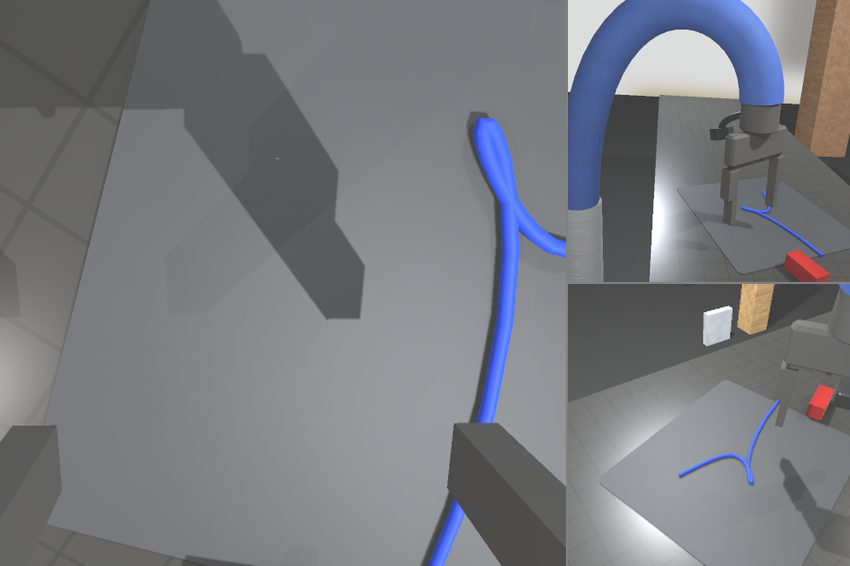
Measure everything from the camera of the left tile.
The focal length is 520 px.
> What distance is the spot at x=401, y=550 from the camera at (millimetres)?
232 mm
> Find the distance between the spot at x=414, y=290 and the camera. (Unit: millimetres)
199 mm
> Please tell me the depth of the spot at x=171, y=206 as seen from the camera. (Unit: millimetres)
180 mm
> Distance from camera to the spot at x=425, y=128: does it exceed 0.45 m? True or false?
false
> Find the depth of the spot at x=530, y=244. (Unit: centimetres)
20.0 cm
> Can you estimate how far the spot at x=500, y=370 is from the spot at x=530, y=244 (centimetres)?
4.7 cm
